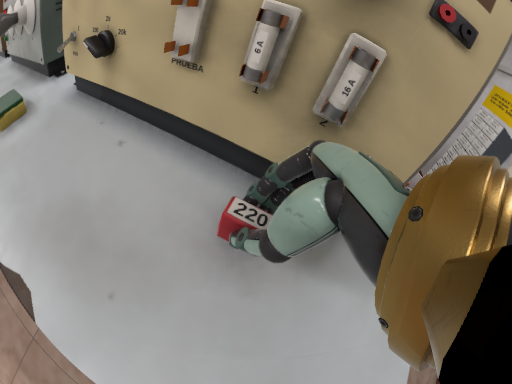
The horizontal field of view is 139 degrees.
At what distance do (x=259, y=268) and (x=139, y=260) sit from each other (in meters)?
0.100

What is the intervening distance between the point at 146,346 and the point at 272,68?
0.214m

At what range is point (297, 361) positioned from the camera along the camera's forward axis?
0.414 ft

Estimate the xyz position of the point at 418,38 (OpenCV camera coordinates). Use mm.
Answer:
(105, -100, 81)

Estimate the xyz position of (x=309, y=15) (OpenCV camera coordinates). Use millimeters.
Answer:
(36, -117, 102)

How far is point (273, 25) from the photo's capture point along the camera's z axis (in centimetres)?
9.7

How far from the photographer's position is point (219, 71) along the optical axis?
0.155 metres

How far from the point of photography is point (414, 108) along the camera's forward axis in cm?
11.4

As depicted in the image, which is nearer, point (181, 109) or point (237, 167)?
point (181, 109)

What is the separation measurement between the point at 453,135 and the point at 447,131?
9.253 ft

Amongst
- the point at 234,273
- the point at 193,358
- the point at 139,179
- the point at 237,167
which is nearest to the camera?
the point at 193,358

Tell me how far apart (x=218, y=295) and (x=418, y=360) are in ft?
0.472

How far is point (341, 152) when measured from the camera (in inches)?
3.50

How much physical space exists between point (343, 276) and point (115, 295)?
204 mm

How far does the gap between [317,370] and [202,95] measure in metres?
0.260

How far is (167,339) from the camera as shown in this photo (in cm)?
11.4

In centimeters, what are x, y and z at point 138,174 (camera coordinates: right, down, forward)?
(-12.0, -1.8, 19.2)

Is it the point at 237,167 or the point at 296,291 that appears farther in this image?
the point at 237,167

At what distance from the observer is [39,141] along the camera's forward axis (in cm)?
16.9

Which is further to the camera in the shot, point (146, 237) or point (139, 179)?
point (139, 179)

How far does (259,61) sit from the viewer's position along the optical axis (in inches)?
4.59

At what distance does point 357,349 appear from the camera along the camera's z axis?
0.140 m

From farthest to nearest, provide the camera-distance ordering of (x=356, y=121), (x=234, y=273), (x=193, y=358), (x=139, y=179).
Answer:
1. (x=139, y=179)
2. (x=234, y=273)
3. (x=356, y=121)
4. (x=193, y=358)
